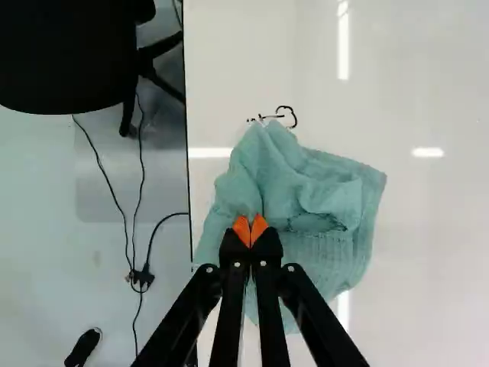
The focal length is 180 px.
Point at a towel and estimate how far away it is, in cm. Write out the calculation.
Position in the image: (306, 191)
Edge pixels: (214, 189), (373, 229)
Apparent size = √((373 - 214)² + (229 - 189)²) = 164 px
Physical size ≈ 19.3 cm
Depth = focal length × physical size / apparent size = 180 × 19.3 / 164 = 21.2 cm
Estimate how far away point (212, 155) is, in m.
0.215
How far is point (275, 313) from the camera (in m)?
0.096
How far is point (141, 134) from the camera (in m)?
0.981
